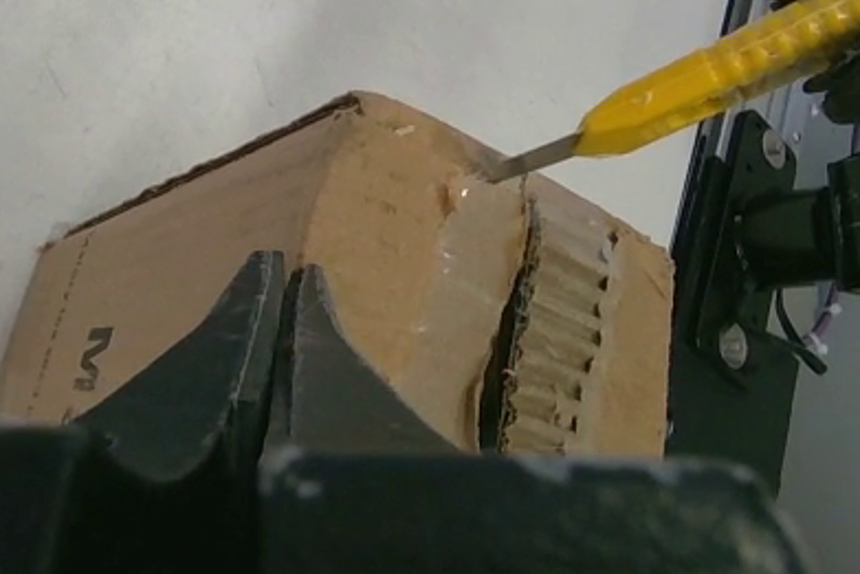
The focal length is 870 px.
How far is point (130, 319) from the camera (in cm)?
21.0
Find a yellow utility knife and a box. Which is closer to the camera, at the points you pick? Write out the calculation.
Yellow utility knife: pixel (792, 40), depth ≈ 13.5 cm
Box: pixel (504, 304), depth ≈ 16.7 cm
Depths: 13.5 < 16.7
Answer: yellow utility knife
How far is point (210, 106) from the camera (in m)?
0.393
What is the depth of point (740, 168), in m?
0.606
